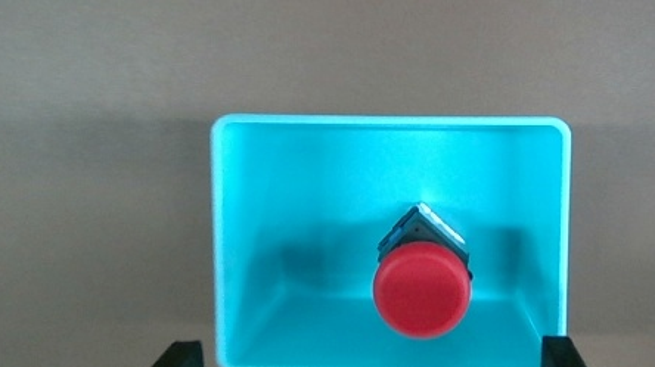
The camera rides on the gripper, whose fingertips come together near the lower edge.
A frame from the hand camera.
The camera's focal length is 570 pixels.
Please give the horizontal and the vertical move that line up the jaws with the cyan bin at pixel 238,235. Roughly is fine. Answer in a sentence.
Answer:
To aim the arm at the cyan bin at pixel 238,235, jog it 6 cm to the left and 1 cm up.
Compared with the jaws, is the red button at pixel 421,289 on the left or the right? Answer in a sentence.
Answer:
Compared with the jaws, the red button at pixel 421,289 is off to the right.
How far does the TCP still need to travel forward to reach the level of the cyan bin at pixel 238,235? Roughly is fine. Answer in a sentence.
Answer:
Along the tool axis, the cyan bin at pixel 238,235 sits beyond the tool tip by 8 cm.
